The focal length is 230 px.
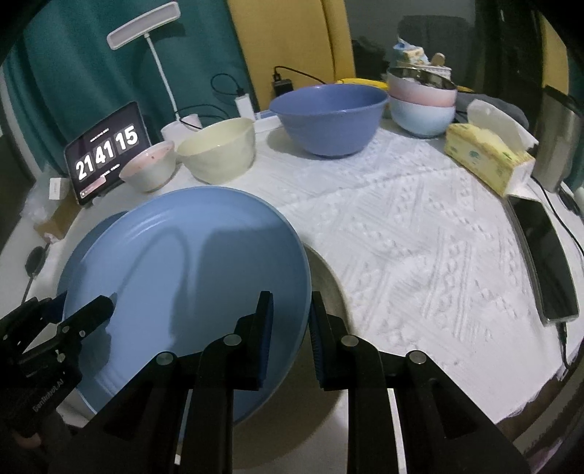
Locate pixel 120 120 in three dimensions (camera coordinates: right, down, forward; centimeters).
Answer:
(-40.2, -28.2, 36.8)

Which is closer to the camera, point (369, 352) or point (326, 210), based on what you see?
point (369, 352)

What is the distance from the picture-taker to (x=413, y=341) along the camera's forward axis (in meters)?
0.128

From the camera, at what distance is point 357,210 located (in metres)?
0.222

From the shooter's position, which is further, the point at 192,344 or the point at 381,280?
the point at 381,280

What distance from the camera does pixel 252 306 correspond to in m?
0.139

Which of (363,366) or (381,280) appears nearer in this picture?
(363,366)

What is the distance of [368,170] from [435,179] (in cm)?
8.9

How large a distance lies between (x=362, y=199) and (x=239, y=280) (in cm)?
15.6

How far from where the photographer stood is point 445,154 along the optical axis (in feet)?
0.847

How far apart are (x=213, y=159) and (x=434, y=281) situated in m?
0.274

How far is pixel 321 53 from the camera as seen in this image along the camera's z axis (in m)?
0.349

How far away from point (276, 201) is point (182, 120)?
341mm

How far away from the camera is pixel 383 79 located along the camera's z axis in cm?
58.4

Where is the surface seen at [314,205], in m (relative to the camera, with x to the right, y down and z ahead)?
(0.027, -0.035, 0.240)

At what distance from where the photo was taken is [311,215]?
231 mm

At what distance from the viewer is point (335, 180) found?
263 millimetres

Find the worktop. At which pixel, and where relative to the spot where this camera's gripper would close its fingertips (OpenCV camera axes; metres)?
[402,226], offset (0.106, -0.048, 0.066)
